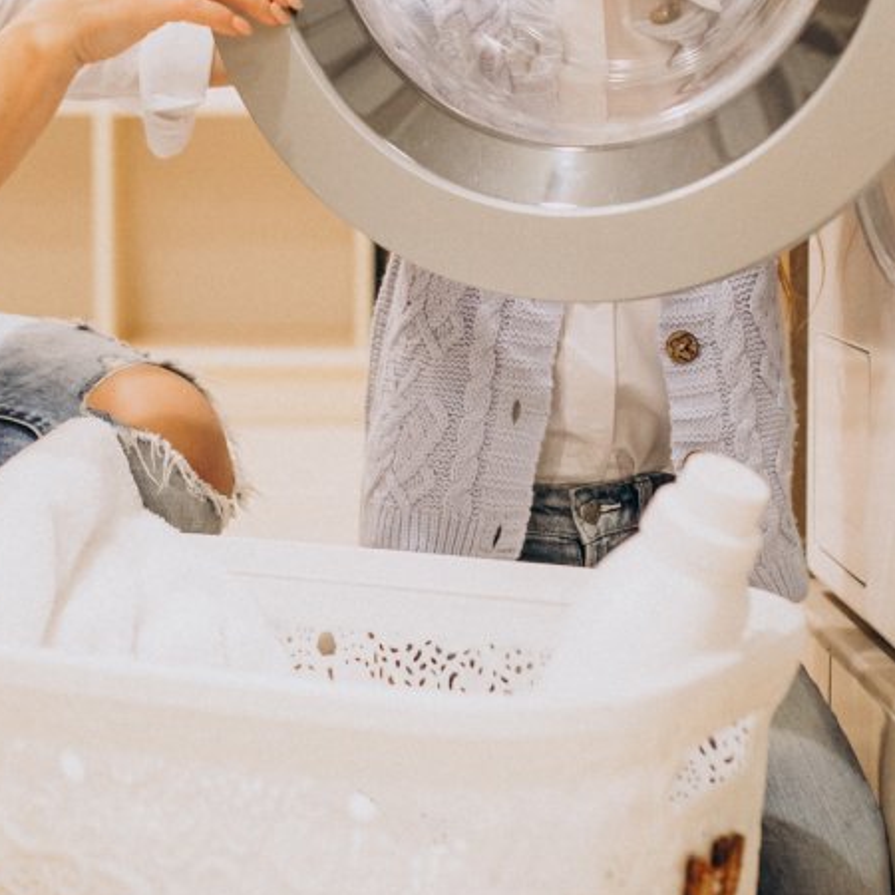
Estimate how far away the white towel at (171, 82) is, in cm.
128.0
